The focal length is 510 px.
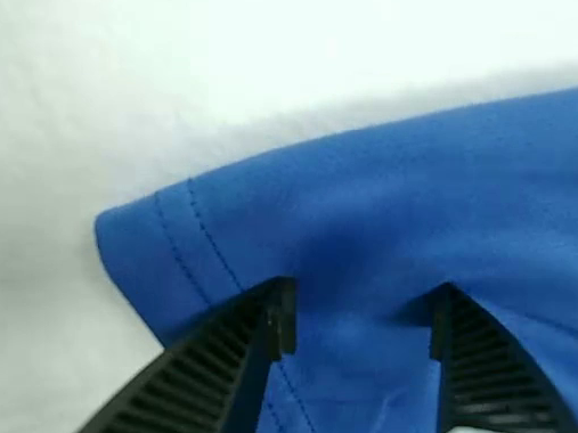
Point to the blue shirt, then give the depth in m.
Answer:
(467, 210), 0.114 m

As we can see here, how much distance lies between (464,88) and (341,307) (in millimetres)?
59

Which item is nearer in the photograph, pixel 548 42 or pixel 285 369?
pixel 548 42

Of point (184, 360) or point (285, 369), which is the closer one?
point (184, 360)

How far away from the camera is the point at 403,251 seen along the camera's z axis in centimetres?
11.8

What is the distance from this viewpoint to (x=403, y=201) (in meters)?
0.112

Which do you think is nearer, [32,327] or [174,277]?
[174,277]

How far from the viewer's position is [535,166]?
110 millimetres

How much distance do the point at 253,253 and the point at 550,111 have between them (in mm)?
71

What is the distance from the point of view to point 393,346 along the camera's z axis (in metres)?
0.132

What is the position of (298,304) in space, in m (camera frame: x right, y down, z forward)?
(0.002, 0.022, 0.126)

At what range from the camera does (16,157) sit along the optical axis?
129 mm

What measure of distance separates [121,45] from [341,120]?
5.2 centimetres

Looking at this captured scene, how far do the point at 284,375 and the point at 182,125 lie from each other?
0.069 metres

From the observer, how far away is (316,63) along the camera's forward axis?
116 millimetres

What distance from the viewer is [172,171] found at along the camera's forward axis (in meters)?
0.128

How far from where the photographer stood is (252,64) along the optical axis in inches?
4.63

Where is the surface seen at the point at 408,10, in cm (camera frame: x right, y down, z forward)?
(2.6, -4.5, 11.1)
